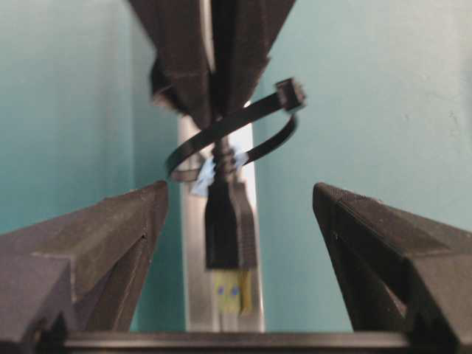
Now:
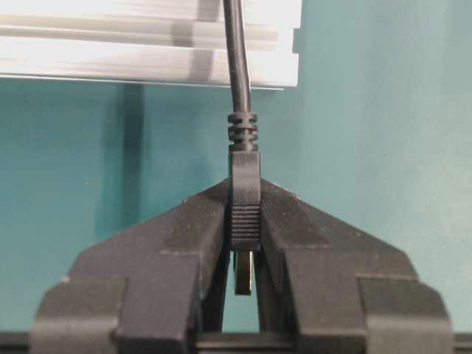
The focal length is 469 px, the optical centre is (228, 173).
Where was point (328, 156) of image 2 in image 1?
out of view
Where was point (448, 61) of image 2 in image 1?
out of view
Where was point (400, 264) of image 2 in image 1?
on the gripper
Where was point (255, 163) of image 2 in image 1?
moved
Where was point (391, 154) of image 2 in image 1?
out of view
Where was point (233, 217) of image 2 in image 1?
moved
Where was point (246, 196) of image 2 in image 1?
moved
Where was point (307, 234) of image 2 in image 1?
on the gripper
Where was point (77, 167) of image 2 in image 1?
out of view
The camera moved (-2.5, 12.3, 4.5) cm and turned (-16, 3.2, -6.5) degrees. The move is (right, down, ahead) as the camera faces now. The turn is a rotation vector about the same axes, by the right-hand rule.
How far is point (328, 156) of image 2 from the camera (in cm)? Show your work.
Same point in image 1: out of view, so can't triangulate
Depth ≈ 18.7 cm
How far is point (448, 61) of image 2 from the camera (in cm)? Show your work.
Same point in image 1: out of view, so can't triangulate
Depth ≈ 18.9 cm
